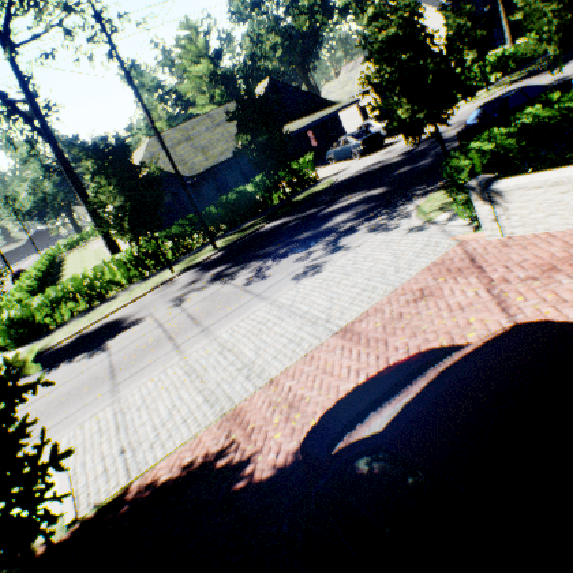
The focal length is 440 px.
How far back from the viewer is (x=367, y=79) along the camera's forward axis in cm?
1235

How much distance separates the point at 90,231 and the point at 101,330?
62.7 meters

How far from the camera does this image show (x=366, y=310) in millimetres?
9457

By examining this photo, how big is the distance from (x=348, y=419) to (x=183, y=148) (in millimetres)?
34300

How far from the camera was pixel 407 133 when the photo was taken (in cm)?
1369

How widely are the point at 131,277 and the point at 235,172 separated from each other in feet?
49.8

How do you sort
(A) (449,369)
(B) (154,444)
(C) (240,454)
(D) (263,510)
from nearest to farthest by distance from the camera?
(A) (449,369) → (D) (263,510) → (C) (240,454) → (B) (154,444)

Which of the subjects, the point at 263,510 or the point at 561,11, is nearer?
the point at 263,510

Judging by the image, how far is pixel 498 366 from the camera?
2627 mm

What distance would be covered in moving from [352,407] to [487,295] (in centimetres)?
419

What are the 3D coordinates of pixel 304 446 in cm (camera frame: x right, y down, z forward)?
(15, 143, 421)

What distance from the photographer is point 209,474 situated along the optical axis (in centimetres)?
666

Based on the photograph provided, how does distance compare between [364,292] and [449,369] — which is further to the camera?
[364,292]

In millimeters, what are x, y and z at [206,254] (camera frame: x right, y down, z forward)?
(-3891, -1602, 20962)

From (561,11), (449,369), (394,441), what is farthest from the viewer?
(561,11)

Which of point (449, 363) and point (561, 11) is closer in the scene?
point (449, 363)

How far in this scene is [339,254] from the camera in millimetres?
13175

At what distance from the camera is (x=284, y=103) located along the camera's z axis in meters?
35.3

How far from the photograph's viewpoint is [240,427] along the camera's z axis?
7493 millimetres

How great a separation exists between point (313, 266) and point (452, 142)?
11.6 m

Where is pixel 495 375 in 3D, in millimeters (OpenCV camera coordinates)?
(1141, 472, 2552)

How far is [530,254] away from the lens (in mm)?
7904

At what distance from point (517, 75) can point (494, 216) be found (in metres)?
27.1
